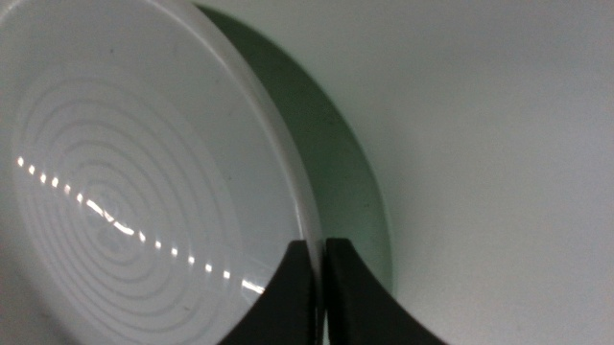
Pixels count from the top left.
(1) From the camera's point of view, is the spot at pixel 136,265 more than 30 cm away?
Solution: no
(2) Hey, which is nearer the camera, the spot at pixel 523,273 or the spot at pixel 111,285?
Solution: the spot at pixel 523,273
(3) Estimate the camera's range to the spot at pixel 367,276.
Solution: around 9.4 cm
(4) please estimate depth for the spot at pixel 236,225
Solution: around 14.4 cm
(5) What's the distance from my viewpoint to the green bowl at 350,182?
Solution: around 16.1 cm
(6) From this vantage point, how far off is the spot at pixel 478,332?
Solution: around 15.2 cm
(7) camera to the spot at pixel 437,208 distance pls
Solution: around 14.9 cm
